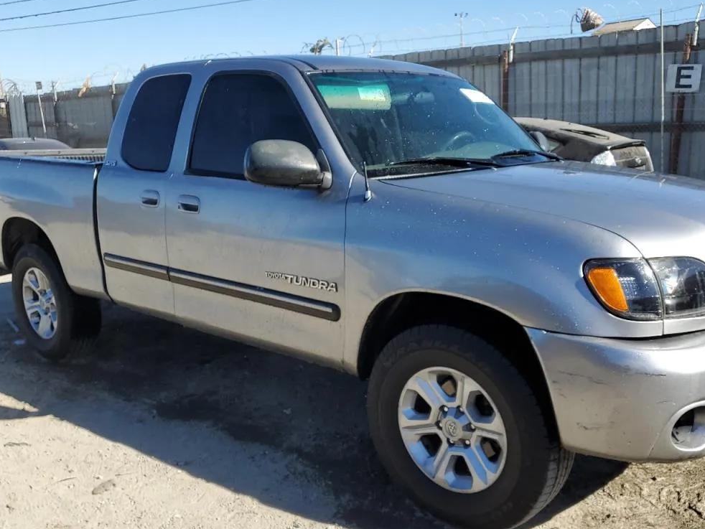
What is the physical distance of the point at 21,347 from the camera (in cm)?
597

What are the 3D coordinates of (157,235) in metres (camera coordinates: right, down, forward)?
(-1.09, -0.16, 4.29)

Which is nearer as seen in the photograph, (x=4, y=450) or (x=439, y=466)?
(x=439, y=466)

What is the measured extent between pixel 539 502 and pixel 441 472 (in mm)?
429

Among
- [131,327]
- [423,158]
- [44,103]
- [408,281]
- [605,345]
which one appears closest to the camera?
[605,345]

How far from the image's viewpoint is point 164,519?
334cm

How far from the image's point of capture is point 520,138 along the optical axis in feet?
14.3

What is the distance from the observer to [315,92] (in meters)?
3.71

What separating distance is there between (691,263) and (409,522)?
5.22 ft

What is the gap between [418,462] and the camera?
3.21 metres

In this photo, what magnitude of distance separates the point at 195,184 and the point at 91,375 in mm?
1952

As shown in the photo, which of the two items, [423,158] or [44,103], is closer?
[423,158]

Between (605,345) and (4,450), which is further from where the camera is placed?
(4,450)

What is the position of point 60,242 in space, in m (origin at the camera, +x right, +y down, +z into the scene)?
(-1.93, -0.14, 5.10)

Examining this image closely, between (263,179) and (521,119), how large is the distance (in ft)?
23.7

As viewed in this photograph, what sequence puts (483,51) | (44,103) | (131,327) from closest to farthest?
(131,327) → (483,51) → (44,103)

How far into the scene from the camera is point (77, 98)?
23.5 m

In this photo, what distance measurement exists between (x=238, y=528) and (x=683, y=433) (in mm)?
1854

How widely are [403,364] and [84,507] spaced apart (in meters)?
1.62

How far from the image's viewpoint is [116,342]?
6002 millimetres

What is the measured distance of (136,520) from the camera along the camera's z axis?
11.0 feet

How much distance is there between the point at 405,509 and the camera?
334 cm

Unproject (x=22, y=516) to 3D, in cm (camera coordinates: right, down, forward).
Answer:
(-147, 113, 342)
